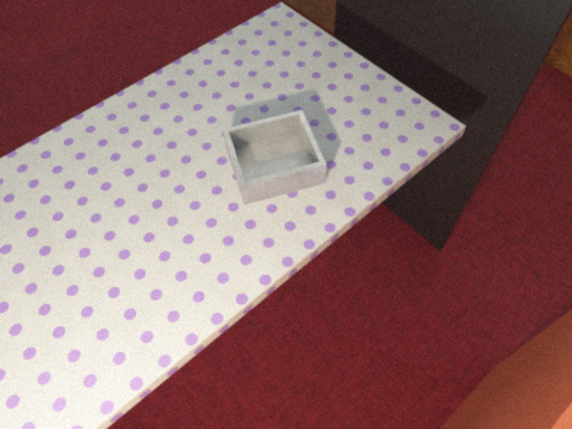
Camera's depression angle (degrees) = 58°
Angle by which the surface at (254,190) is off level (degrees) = 90°
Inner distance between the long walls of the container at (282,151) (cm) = 10.8 cm
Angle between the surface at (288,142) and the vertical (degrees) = 90°
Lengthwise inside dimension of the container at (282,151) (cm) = 12.4 cm
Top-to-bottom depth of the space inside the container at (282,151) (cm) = 4.3 cm
